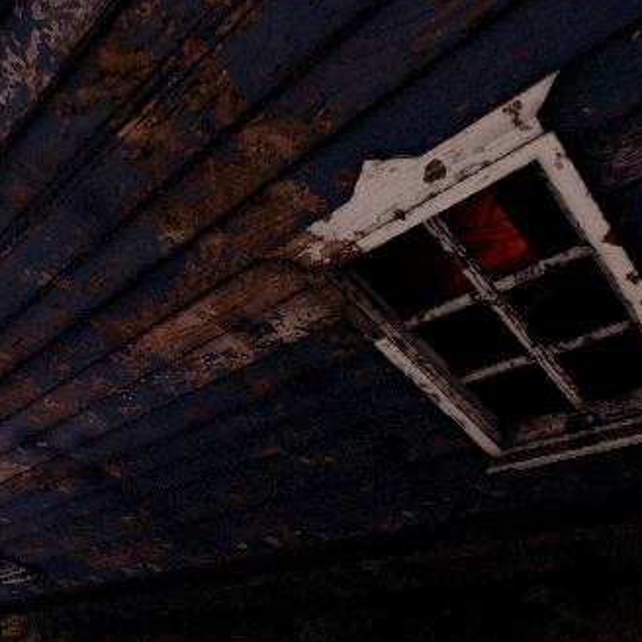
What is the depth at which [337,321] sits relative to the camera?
2.62 metres

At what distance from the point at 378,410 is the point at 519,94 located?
159 centimetres

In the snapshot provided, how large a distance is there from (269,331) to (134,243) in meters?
0.66

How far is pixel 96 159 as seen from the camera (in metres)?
2.18

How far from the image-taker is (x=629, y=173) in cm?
197

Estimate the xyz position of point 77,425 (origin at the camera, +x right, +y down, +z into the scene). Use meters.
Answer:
(-1.46, 0.63, 3.59)

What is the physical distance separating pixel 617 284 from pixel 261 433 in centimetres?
188

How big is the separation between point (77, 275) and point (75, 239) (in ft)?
0.72

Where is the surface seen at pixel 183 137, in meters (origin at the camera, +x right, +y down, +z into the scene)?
(-0.45, -0.56, 2.08)

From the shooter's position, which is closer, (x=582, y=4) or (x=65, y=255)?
(x=582, y=4)

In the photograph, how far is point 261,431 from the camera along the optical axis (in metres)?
3.34

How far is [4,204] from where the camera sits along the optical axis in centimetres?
241

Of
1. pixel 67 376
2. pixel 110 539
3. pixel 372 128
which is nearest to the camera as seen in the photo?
pixel 372 128

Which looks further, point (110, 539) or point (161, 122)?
point (110, 539)

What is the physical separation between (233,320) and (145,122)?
90 cm

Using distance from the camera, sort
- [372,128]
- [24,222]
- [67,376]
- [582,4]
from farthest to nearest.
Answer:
[67,376]
[24,222]
[372,128]
[582,4]

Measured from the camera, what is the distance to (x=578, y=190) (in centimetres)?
199

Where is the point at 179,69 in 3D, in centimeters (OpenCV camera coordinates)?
(-42, -71, 192)

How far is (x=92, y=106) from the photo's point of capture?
6.78 ft

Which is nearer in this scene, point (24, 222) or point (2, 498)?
point (24, 222)

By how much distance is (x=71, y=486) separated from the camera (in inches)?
167

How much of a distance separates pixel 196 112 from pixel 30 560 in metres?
5.39

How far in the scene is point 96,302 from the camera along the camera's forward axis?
2.72 meters
